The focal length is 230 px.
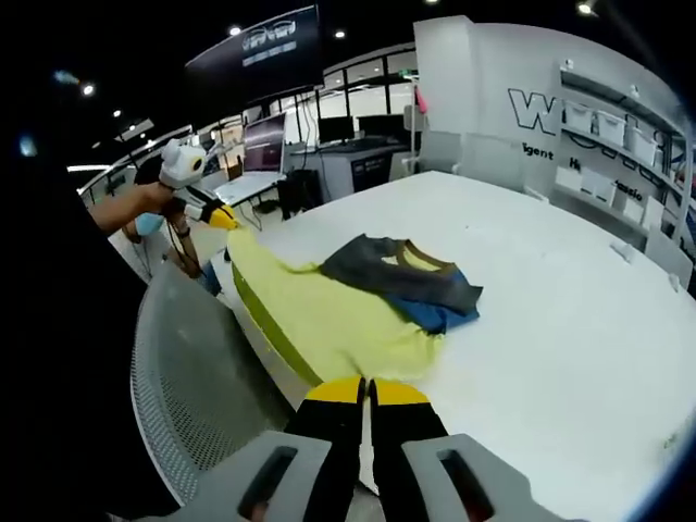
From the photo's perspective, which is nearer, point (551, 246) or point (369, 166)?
point (551, 246)

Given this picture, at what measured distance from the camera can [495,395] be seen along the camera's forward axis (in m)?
0.228

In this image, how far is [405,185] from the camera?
3.141 feet

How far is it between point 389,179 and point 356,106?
7.907 feet

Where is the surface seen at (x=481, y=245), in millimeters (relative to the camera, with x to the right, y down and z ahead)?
(299, -66, 514)

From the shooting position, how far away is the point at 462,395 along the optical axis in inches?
9.43

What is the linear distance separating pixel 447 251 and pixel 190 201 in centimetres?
52.4

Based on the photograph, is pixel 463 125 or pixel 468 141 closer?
pixel 468 141

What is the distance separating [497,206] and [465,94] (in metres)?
2.032

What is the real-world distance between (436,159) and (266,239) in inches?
90.69

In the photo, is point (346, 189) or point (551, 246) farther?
point (346, 189)

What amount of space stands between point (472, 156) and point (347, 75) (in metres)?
3.770

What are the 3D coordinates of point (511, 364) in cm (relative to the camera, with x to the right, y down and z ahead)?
(21.6, 13.3, 25.8)

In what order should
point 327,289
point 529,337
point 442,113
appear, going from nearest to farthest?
point 529,337
point 327,289
point 442,113

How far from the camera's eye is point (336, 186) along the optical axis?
241.6 cm

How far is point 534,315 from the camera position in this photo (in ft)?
1.046

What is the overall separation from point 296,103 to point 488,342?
634.4 cm

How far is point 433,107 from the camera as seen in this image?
2.049m

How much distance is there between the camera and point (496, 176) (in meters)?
1.287

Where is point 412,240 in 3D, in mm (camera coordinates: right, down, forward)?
(127, -76, 550)

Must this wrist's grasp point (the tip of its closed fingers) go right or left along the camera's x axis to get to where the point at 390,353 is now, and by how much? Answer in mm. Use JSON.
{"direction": "right", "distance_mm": 28}

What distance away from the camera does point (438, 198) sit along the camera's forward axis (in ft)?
2.595

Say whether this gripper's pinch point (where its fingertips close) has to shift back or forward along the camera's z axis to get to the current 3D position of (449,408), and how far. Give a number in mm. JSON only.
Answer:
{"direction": "forward", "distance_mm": 101}

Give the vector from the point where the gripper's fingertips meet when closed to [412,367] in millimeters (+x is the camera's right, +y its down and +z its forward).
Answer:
(55, 66, 142)

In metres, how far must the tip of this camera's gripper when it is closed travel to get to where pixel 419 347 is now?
0.184

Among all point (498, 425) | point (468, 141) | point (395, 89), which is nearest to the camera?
point (498, 425)

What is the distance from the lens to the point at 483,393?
235 mm
